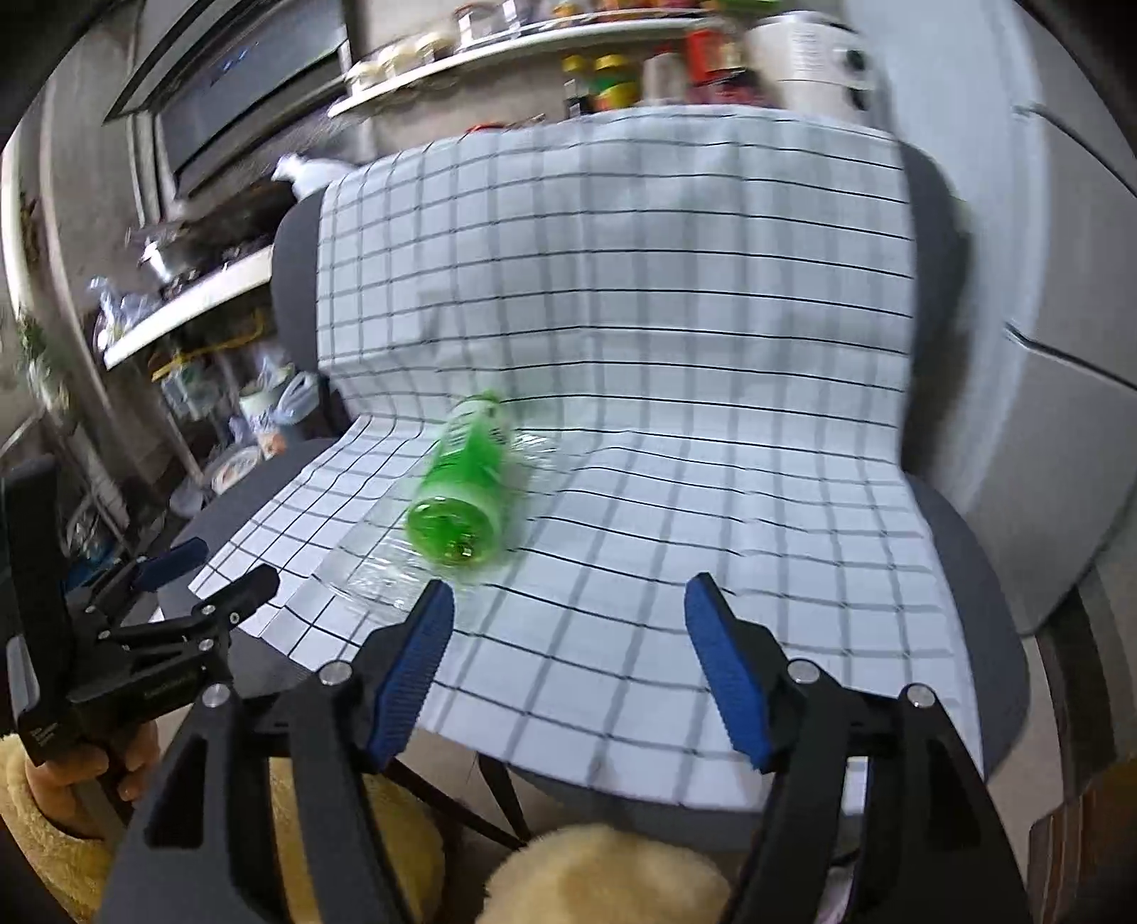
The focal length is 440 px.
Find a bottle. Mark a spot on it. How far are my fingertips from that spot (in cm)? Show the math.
Where the fingertips would meet: pixel (571, 600), depth ≈ 12.9 cm
Bottle: pixel (455, 517), depth ≈ 28.6 cm
Ahead = object depth - fingertip depth = 28.6 - 12.9 = 15.7 cm
Right of the fingertips ≈ -7.6 cm
Down from the fingertips ≈ -1.1 cm
Total distance = sqrt(ahead^2 + right^2 + down^2) = sqrt(15.7^2 + (-7.6)^2 + (-1.1)^2) = 17.5 cm
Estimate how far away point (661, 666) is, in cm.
24.3
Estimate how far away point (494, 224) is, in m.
0.376
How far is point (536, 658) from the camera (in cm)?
25.4
